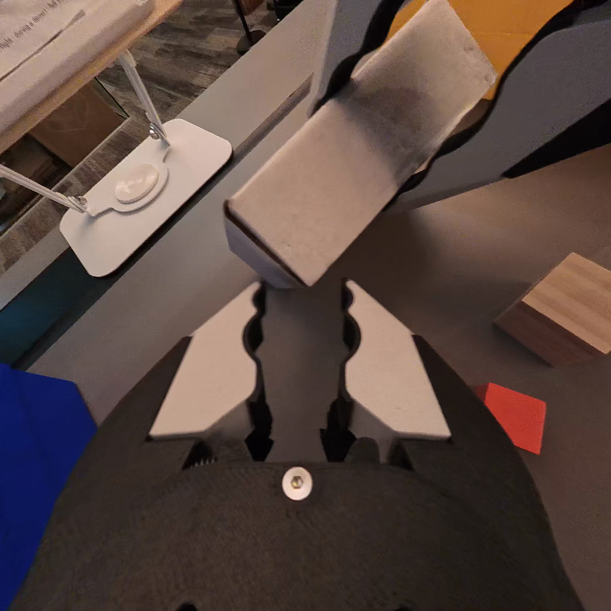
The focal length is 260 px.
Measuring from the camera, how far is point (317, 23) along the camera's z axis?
374 mm

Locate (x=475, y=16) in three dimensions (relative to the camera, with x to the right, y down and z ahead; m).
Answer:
(0.130, -0.220, 0.195)

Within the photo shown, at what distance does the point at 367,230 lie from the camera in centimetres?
22.0

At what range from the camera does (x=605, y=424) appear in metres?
0.135

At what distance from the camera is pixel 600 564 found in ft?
0.387

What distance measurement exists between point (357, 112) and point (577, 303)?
0.141 meters

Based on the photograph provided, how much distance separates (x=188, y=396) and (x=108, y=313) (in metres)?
0.258

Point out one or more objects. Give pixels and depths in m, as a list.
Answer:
- blue cube (36, 463): 0.152 m
- wooden cube (562, 311): 0.127 m
- grey table (430, 251): 0.198 m
- yellow block (506, 30): 0.190 m
- red cube (516, 420): 0.126 m
- box (314, 211): 0.117 m

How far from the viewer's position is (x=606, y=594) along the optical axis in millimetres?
114

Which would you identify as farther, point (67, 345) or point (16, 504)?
point (67, 345)

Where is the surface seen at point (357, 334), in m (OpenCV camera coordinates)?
(0.019, 0.011, 0.095)

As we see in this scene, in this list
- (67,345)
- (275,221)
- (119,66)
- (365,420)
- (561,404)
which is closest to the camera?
(365,420)

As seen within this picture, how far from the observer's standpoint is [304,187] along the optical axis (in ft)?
0.379

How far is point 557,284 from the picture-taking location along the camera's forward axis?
13.2 cm

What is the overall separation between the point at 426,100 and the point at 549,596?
171mm

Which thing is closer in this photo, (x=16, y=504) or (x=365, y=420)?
(x=365, y=420)

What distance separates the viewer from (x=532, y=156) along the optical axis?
0.286 ft
